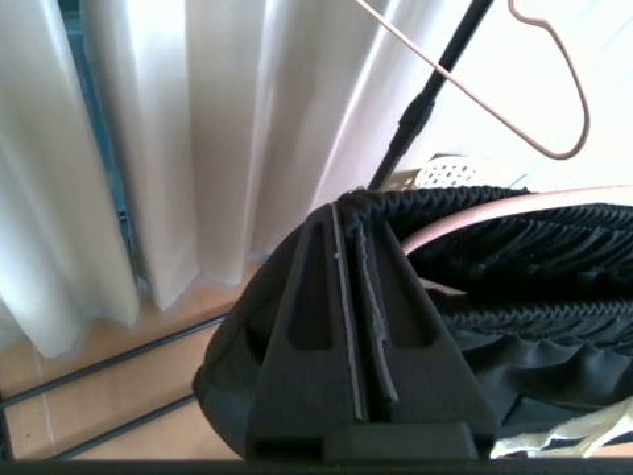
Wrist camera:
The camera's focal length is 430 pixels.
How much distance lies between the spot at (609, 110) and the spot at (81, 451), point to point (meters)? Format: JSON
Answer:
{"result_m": 1.699}
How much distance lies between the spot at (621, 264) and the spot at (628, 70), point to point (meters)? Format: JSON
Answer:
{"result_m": 1.209}
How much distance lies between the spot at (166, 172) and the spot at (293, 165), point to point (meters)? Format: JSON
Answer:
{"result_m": 0.300}
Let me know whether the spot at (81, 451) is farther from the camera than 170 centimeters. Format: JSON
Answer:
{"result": false}
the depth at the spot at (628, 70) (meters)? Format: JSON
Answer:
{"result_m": 1.102}
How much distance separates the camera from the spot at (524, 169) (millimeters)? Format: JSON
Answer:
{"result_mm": 1425}
